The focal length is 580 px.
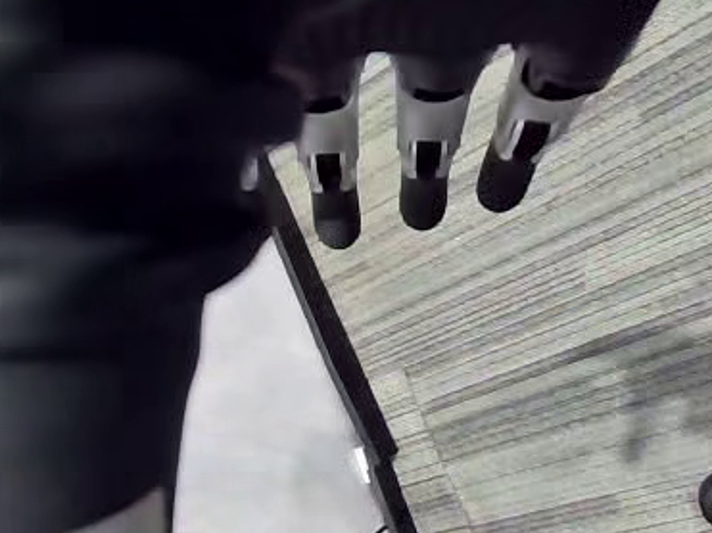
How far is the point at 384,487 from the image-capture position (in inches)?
27.65

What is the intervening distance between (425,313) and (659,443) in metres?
0.286

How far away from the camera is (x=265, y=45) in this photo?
0.047 meters

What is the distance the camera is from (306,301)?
73.5 cm

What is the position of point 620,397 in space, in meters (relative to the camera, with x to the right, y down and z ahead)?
(0.274, 0.136, 0.588)

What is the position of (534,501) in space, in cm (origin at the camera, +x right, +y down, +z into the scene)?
(20.2, 26.5, 62.8)

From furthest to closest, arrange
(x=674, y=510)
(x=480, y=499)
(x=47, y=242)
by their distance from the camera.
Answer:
(x=480, y=499) → (x=674, y=510) → (x=47, y=242)

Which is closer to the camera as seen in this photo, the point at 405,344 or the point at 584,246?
the point at 584,246

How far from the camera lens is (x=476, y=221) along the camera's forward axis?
0.671 m

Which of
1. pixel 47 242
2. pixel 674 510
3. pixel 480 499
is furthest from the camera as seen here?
pixel 480 499

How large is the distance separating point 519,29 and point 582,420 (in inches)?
24.19

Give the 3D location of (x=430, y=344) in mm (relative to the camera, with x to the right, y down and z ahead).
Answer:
(91, 94, 696)

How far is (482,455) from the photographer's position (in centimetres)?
65.8

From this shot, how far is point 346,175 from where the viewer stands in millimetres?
151

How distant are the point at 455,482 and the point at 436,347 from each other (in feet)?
0.541

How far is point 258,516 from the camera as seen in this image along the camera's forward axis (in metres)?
0.521

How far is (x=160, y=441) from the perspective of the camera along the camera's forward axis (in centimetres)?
5.8

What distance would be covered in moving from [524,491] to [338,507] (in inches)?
8.38

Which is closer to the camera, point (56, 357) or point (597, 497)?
point (56, 357)

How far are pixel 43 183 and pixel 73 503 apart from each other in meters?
0.029

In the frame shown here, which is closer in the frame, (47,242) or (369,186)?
(47,242)

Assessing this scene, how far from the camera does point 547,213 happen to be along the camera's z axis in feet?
2.075
